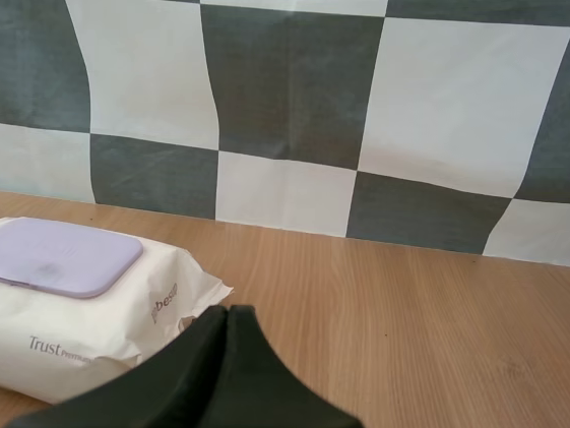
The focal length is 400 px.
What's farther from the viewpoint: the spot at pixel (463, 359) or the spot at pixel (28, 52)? The spot at pixel (28, 52) lies farther out.
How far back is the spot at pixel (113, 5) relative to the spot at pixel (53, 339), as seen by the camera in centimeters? Close to 14.9 centimeters.
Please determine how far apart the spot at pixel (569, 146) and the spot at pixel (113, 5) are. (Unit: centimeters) I get 44.7 centimeters.
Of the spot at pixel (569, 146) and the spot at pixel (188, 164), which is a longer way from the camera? The spot at pixel (188, 164) is the more distant one.
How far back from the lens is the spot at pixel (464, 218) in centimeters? 43.0 centimeters or so.
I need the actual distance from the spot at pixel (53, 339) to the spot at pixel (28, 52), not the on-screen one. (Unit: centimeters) Somewhere around 34.5 centimeters.
